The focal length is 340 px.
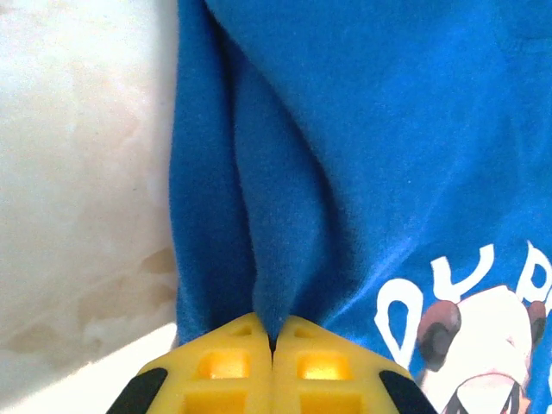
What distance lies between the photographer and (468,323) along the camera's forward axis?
13.3 cm

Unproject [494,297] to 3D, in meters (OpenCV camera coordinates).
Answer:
(0.092, 0.036, 0.138)

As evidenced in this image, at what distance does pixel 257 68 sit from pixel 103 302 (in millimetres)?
74

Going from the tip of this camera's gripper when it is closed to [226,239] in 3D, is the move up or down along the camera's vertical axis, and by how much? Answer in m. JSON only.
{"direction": "up", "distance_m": 0.026}

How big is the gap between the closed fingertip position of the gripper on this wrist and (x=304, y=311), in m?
0.010

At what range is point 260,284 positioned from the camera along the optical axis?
88 millimetres

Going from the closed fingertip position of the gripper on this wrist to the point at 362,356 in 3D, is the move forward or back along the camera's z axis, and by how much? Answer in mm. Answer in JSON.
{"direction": "back", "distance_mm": 25}

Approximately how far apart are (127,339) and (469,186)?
0.132 m

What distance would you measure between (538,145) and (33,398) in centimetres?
20.2

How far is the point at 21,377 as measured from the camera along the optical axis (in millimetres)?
85

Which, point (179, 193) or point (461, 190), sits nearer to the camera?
point (179, 193)

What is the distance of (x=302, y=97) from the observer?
0.289ft

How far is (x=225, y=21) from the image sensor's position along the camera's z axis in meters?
0.082

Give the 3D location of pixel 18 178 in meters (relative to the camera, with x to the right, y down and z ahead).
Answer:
(-0.059, -0.007, 0.078)

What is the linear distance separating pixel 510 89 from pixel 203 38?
0.419 feet

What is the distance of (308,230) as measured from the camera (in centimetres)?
9.1

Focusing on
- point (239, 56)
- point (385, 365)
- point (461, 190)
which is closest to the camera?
point (385, 365)

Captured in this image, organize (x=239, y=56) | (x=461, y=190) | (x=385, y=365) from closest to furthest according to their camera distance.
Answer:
1. (x=385, y=365)
2. (x=239, y=56)
3. (x=461, y=190)

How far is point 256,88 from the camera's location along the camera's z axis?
88 mm

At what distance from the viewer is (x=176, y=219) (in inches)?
3.50

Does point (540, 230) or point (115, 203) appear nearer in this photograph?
point (115, 203)

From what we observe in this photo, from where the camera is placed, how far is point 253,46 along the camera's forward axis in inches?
3.27

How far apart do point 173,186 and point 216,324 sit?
0.127 feet

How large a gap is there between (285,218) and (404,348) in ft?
0.229

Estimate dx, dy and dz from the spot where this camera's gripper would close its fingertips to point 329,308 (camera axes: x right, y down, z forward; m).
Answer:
(0.016, -0.006, 0.003)

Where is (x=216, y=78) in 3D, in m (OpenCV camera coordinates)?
(-0.014, -0.034, 0.088)
